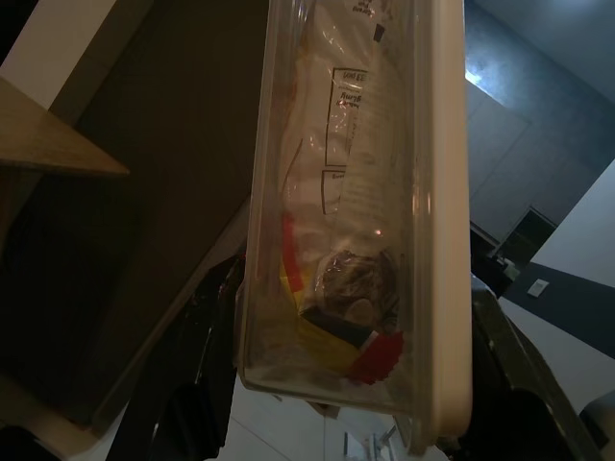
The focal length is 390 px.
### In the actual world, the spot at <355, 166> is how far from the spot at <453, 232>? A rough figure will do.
Around 4 centimetres

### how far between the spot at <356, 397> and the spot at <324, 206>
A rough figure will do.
Around 5 centimetres

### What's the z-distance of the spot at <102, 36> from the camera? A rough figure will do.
Around 83 centimetres

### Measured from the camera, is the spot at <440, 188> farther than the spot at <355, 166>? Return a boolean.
False

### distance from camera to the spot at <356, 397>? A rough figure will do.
Around 8 centimetres

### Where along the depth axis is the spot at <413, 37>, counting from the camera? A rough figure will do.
Around 9 centimetres

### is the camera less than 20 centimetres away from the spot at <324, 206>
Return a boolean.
True

